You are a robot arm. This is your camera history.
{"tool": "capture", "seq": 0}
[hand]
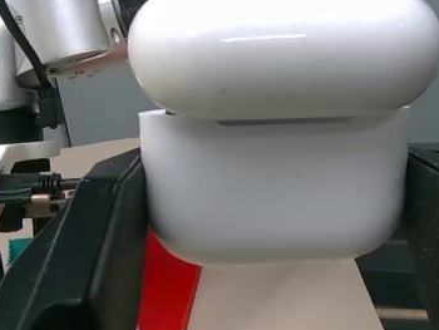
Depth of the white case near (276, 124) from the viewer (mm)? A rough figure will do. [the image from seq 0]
The camera is 84 millimetres from the white case near (276, 124).
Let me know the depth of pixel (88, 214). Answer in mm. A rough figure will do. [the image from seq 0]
I'd estimate 72 millimetres.
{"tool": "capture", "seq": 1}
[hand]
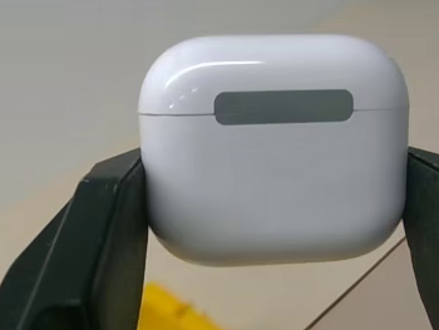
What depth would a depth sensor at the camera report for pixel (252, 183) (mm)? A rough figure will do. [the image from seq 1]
Roughly 88 millimetres.
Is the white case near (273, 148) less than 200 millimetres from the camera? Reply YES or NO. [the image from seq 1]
YES
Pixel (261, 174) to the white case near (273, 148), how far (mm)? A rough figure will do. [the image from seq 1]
My estimate is 5 millimetres.
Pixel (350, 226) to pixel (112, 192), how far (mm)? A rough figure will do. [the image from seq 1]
My estimate is 43 millimetres.
